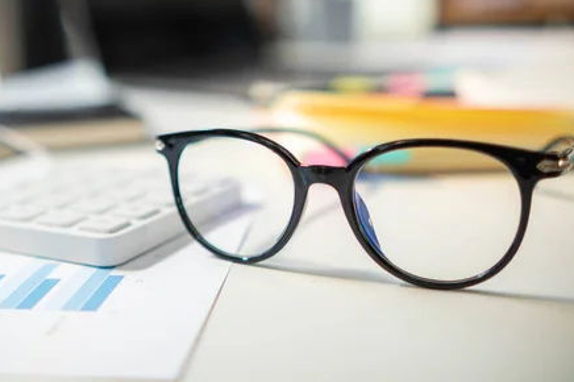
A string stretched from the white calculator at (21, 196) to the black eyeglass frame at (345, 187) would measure 12.7 cm.
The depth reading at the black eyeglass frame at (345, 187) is 34.2 cm.
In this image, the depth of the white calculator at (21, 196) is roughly 38.7 cm.
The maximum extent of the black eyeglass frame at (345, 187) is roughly 13.5 cm.
